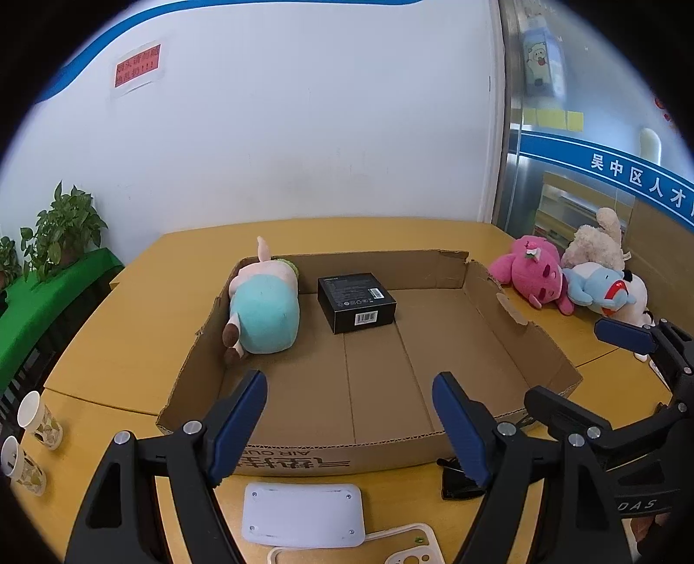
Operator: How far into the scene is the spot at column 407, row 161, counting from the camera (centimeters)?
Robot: 85.4 centimeters, roughly.
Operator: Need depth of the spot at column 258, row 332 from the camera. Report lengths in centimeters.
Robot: The camera is 31.2 centimeters from the spot at column 258, row 332.
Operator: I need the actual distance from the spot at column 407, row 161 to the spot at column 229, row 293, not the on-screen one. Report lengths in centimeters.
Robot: They're about 79.8 centimeters apart.
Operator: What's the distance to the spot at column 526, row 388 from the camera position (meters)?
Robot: Maybe 0.307 meters.
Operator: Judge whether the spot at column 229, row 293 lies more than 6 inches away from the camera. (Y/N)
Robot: Y
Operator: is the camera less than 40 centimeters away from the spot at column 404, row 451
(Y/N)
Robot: Y
